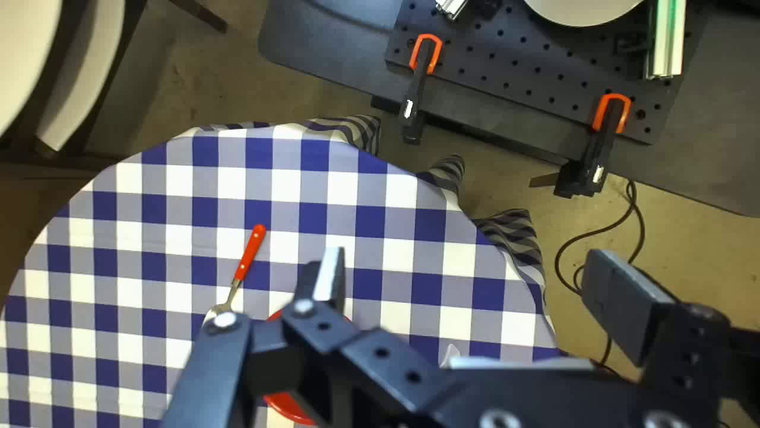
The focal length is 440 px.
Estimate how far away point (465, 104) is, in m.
0.499
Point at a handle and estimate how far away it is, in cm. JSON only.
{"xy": [259, 230], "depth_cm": 61.3}
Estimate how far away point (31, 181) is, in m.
1.199
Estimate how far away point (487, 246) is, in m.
0.574
